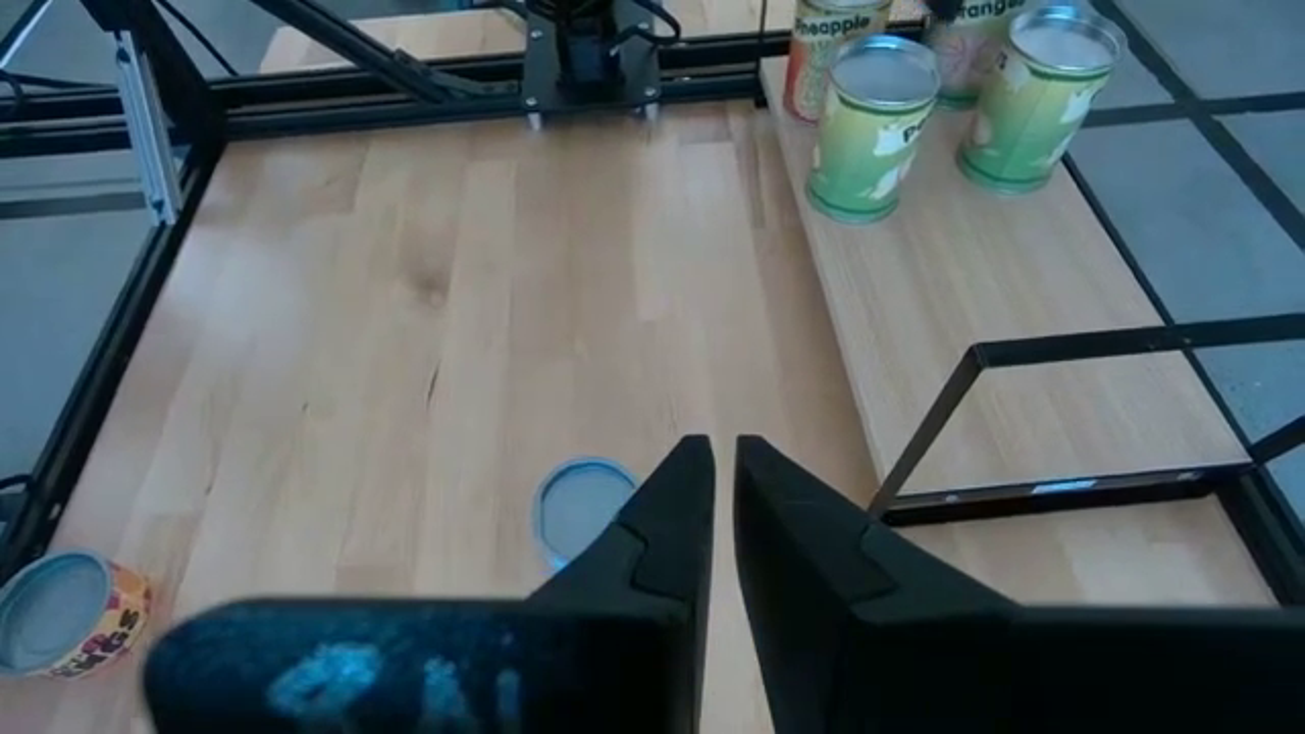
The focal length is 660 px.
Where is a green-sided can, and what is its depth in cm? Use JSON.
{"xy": [1063, 49], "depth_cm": 40.4}
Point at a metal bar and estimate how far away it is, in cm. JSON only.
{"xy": [1149, 339], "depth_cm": 24.2}
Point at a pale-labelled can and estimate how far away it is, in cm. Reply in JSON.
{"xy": [967, 39], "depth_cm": 48.1}
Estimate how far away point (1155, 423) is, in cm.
36.8
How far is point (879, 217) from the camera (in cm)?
46.2
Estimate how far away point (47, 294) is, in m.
0.528
